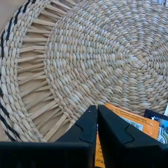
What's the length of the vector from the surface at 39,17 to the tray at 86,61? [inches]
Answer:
About 4.1in.
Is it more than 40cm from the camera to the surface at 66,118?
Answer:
no
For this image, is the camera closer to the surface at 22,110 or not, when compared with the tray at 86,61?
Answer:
yes
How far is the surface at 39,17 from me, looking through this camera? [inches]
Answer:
Maybe 9.0in.
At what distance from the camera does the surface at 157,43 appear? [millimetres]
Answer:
It's 231mm away.
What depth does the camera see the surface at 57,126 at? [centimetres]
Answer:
Approximately 16.5cm.
